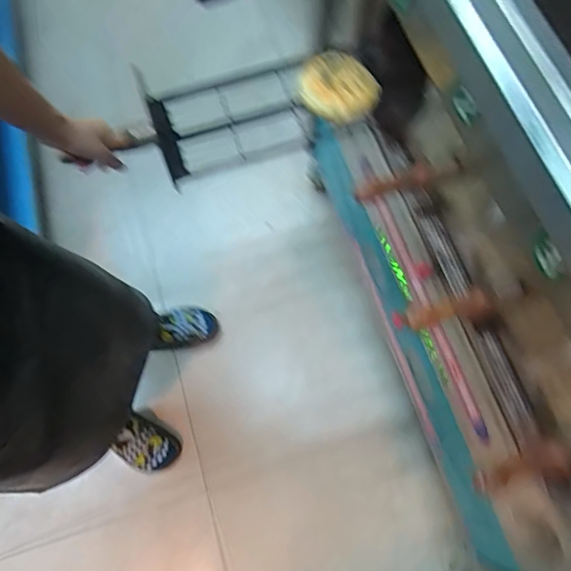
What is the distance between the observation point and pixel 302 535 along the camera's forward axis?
1143 millimetres

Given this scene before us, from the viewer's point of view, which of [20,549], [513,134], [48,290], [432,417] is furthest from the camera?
[20,549]

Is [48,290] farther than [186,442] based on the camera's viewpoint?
No

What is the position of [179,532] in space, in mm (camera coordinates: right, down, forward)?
(-266, 622, 1155)

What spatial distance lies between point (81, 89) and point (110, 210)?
2.865ft

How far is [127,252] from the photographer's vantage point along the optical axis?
4.619ft

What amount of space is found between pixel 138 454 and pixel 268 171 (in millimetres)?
907

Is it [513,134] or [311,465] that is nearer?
[513,134]

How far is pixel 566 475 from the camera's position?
59.6 centimetres

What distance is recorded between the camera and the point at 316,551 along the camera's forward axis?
44.23 inches

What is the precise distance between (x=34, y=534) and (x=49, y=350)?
78.0 centimetres

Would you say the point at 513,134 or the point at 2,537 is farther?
the point at 2,537

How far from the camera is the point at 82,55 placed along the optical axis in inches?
76.43

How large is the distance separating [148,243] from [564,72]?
122.0cm

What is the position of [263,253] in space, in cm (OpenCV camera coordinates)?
(-6.9, -10.3, 145.3)

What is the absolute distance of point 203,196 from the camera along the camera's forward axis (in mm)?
1500

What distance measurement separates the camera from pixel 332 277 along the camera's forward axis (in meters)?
1.37

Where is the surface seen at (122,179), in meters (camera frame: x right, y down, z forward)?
(-0.516, -0.334, 1.451)

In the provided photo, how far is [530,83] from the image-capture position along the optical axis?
45.6 centimetres

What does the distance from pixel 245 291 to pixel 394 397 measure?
54.1 cm

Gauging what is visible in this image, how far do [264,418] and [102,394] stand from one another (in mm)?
575

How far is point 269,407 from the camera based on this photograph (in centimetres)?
129.5

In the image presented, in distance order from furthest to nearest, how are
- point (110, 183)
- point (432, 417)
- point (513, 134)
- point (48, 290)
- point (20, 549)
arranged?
point (110, 183)
point (20, 549)
point (432, 417)
point (48, 290)
point (513, 134)
